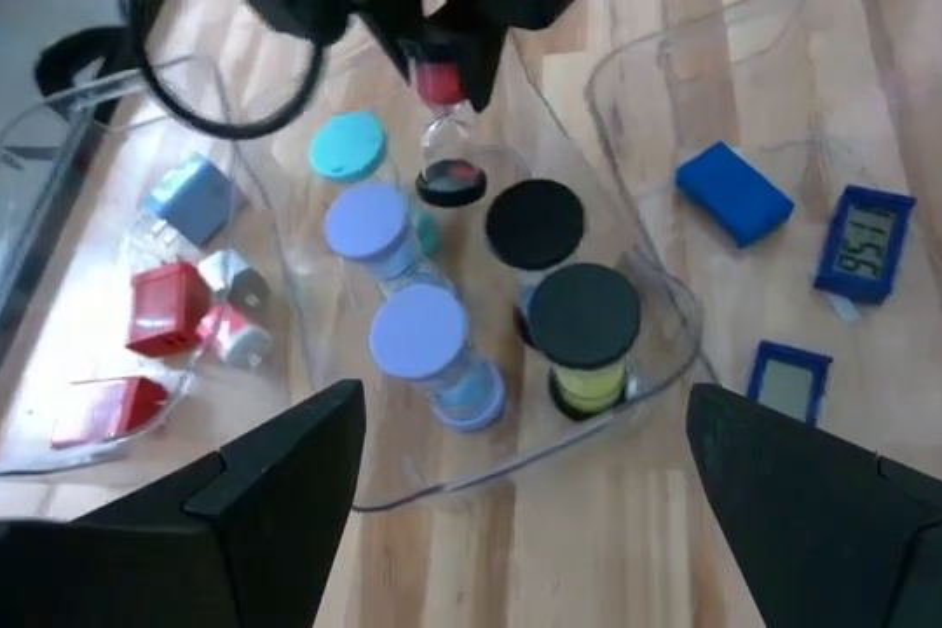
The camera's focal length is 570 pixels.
How far back from the lens is the grey-blue block near (194, 201) (mm)? Tell me briefly.
That's 405 millimeters.
How far forward until the jaws are level with the blue rectangle near (864, 288) (mm)? Tell me briefly.
Close to 187 millimeters.
how much left or right till im lined up with the blue rectangle near (864, 288)
In mm, please. Tell me briefly.
Approximately 194 millimeters to the right.
Looking at the image, how far left or right of the fingertips is the timer near (864, 243) (mm)? Tell me briefly.
Looks like 201 millimeters to the right.
In this picture, the grey-blue block near (194, 201) is left of the gripper or right? Tell me briefly.
Left.
